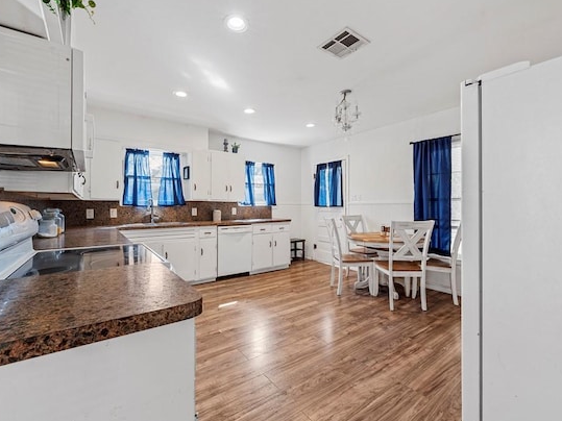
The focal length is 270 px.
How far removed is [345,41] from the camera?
2.12m

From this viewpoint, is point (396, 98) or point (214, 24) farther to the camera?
point (396, 98)

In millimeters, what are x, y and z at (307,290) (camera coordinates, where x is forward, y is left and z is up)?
(3702, -345, -1082)

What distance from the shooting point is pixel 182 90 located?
2.93 m

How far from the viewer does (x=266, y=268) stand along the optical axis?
4694 millimetres

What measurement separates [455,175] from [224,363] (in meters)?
3.61

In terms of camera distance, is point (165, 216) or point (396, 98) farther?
point (165, 216)

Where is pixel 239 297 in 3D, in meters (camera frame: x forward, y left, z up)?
(3.37, 0.53, -1.09)

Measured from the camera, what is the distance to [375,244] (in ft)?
10.6

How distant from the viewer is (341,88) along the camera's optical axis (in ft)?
9.69

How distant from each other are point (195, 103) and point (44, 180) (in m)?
2.10

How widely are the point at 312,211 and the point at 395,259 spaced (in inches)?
111

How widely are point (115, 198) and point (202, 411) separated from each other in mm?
3007

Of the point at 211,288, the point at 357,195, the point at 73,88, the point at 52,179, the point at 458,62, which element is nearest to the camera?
the point at 73,88

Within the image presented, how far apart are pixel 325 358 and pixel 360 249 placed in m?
2.35

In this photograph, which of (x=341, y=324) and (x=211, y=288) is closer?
(x=341, y=324)

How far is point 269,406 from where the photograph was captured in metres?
1.55

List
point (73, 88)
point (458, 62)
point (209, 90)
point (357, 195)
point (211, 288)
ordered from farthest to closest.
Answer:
point (357, 195), point (211, 288), point (209, 90), point (458, 62), point (73, 88)

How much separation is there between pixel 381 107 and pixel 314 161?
225 cm

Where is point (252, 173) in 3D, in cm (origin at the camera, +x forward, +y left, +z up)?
(534, 57, 73)

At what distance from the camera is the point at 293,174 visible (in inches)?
237

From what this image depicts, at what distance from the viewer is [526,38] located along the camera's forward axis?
2.15 metres

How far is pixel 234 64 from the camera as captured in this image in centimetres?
242
